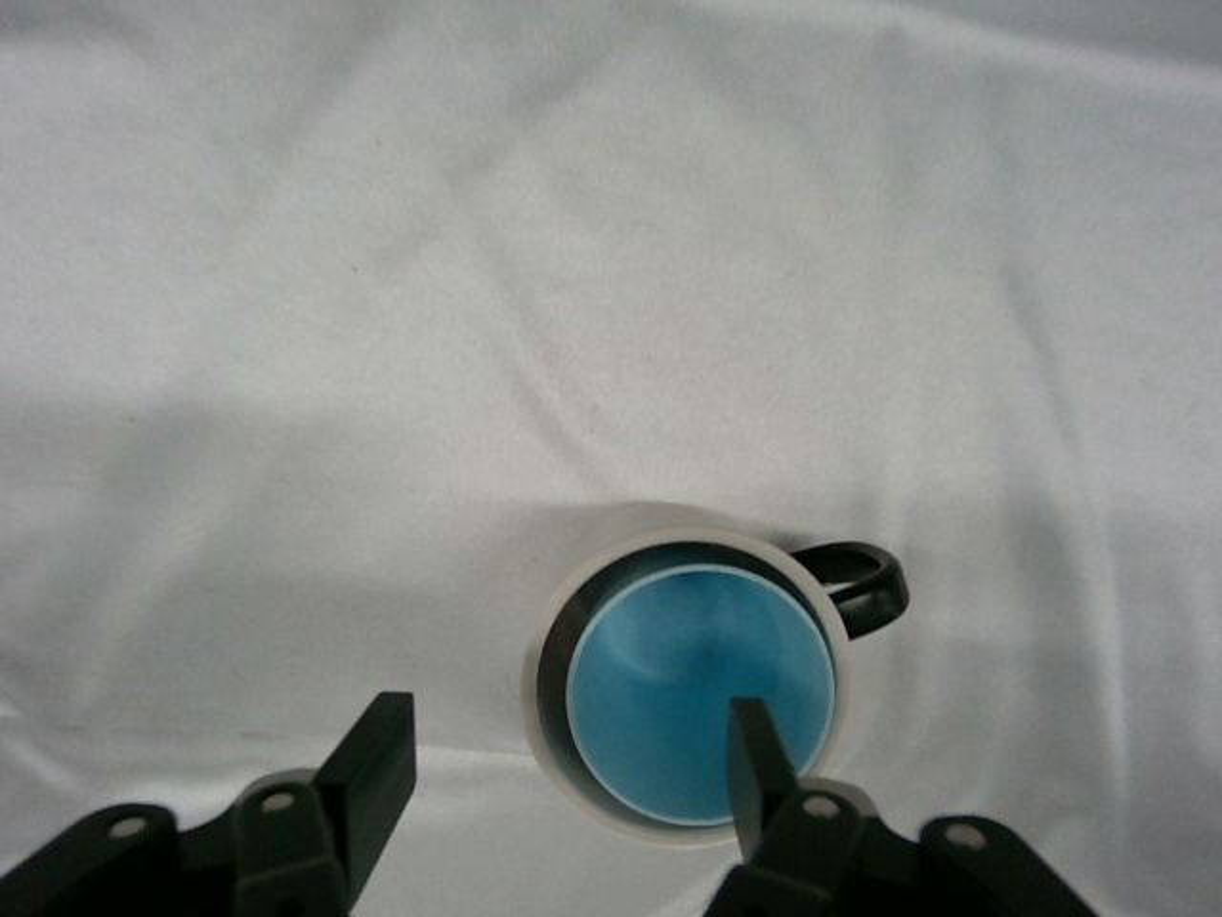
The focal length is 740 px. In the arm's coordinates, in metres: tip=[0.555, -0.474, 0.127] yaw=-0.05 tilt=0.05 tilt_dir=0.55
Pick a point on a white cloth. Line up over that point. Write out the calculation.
White cloth: at (573, 287)
Going straight down, the gripper lands at: (573, 685)
Error right in the picture ≈ 0.001 m
Error up in the picture ≈ 0.121 m
Picture right, in the arm's axes = (cos(yaw), sin(yaw)) = (cos(-0.05), sin(-0.05)) = (0.999, -0.050)
Picture up, in the arm's axes = (-sin(yaw), cos(yaw)) = (0.050, 0.999)
Move = error right * picture right + error up * picture up = 0.001 * (0.999, -0.050) + 0.121 * (0.050, 0.999) = (0.007, 0.121) m
New position = tip + move = (0.555, -0.474) + (0.007, 0.121) = (0.562, -0.353) m
Distance to move = sqrt(0.007^2 + 0.121^2) = 0.121 m
Lined up before the move (within 0.02 m)? 0.121 >= 0.02, so no
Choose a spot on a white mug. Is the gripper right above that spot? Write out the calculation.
White mug: at (550, 698)
Going straight down, the gripper lands at: (573, 685)
Error right in the picture ≈ -0.007 m
Error up in the picture ≈ -0.006 m
Picture right, in the arm's axes = (cos(yaw), sin(yaw)) = (cos(-0.05), sin(-0.05)) = (0.999, -0.050)
Picture up, in the arm's axes = (-sin(yaw), cos(yaw)) = (0.050, 0.999)
Move = error right * picture right + error up * picture up = -0.007 * (0.999, -0.050) + (-0.006) * (0.050, 0.999) = (-0.007, -0.006) m
New position = tip + move = (0.555, -0.474) + (-0.007, -0.006) = (0.548, -0.480) m
Distance to move = sqrt((-0.007)^2 + (-0.006)^2) = 0.009 m
Lined up (within 0.02 m)? 0.009 < 0.02, so yes
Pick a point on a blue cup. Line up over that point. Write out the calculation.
Blue cup: at (688, 688)
Going straight down, the gripper lands at: (573, 685)
Error right in the picture ≈ 0.038 m
Error up in the picture ≈ -0.019 m
Picture right, in the arm's axes = (cos(yaw), sin(yaw)) = (cos(-0.05), sin(-0.05)) = (0.999, -0.050)
Picture up, in the arm's axes = (-sin(yaw), cos(yaw)) = (0.050, 0.999)
Move = error right * picture right + error up * picture up = 0.038 * (0.999, -0.050) + (-0.019) * (0.050, 0.999) = (0.037, -0.021) m
New position = tip + move = (0.555, -0.474) + (0.037, -0.021) = (0.592, -0.495) m
Distance to move = sqrt(0.037^2 + (-0.021)^2) = 0.043 m
Lined up before the move (within 0.02 m)? 0.043 >= 0.02, so no
